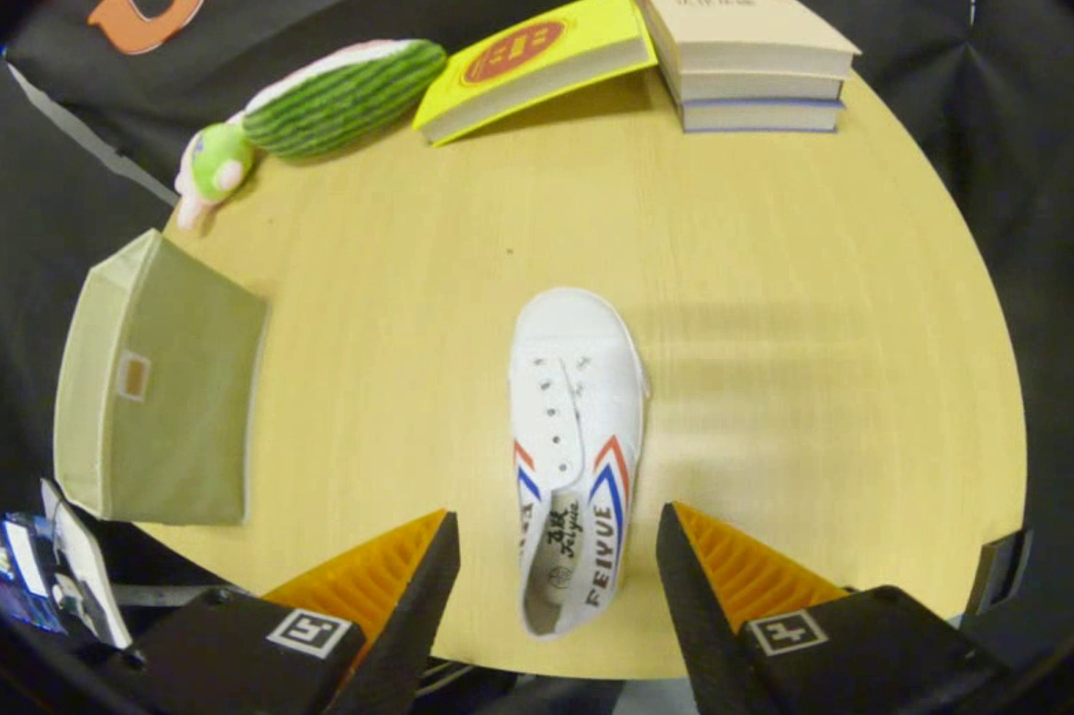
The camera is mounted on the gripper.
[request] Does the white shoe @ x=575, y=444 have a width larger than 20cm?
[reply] No
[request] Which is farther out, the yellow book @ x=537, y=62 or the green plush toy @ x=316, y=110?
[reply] The green plush toy
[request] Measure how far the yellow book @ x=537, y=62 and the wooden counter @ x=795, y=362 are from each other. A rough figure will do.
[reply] 37cm
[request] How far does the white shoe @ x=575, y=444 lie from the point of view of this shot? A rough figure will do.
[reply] 25cm
